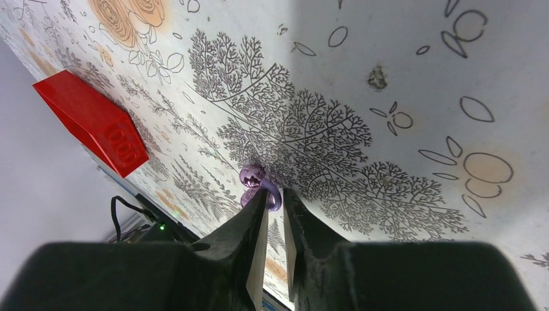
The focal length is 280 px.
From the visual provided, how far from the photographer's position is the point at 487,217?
83 millimetres

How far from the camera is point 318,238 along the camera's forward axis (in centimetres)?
8.0

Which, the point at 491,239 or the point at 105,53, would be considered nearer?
the point at 491,239

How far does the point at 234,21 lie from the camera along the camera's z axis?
0.10 metres

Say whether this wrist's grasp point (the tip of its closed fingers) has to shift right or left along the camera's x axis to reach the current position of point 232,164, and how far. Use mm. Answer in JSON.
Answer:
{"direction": "left", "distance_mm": 27}

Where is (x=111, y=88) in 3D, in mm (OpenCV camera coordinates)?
(-135, -57, 226)

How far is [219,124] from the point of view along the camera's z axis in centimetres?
15.0

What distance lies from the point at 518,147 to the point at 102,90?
0.28m

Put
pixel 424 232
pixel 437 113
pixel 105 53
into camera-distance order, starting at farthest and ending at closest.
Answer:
pixel 105 53
pixel 424 232
pixel 437 113

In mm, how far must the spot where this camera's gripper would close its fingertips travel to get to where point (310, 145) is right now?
46

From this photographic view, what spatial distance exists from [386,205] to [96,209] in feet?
2.63

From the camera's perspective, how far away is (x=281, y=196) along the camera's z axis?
15.5 centimetres

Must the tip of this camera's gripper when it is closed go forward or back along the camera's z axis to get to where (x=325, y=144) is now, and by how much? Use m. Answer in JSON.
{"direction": "back", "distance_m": 0.042}

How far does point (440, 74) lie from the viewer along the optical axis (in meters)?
0.07

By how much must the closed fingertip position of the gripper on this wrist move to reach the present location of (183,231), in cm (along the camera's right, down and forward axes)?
(-15.5, 10.3, 31.5)

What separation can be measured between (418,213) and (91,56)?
0.24 meters

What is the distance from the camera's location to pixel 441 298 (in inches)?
1.15

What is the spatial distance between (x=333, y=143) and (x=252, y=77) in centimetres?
4.0

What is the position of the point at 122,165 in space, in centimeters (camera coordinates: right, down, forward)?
(-14.6, 0.6, 26.3)

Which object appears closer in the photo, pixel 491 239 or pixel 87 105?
pixel 491 239

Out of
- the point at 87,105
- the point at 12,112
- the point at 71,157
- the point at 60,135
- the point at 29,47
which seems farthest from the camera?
the point at 71,157

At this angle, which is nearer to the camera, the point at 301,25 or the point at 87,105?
the point at 301,25

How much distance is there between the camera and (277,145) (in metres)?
0.13

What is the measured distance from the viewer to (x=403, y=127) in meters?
0.08

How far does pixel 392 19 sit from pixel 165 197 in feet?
1.24

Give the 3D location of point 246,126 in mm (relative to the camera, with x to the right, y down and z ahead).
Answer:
(-15, -15, 134)

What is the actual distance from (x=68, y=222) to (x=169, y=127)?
0.66 m
